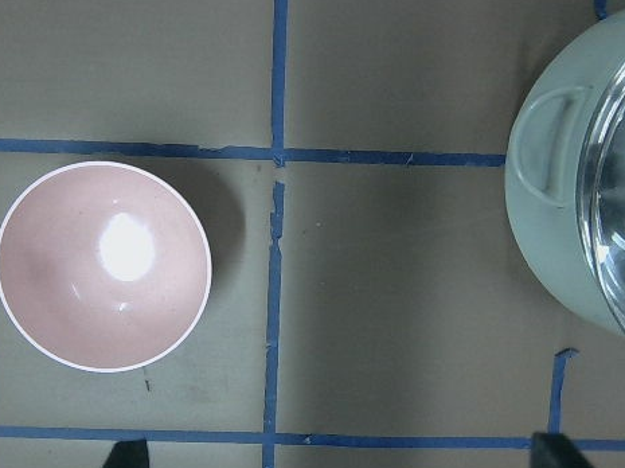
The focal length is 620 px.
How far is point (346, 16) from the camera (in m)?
0.469
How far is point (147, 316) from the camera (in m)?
0.489
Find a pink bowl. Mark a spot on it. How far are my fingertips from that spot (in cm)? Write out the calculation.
Where the fingertips would meet: pixel (335, 454), depth ~ 16.0 cm
Pink bowl: pixel (102, 261), depth ~ 48.9 cm
Ahead = object depth - fingertip depth = 48.9 - 16.0 = 32.9 cm
Right of the fingertips ~ -15.8 cm
Down from the fingertips ~ -3.2 cm
Distance = sqrt(ahead**2 + right**2 + down**2) = sqrt(32.9**2 + (-15.8)**2 + (-3.2)**2) = 36.6 cm
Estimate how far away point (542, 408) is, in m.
0.519
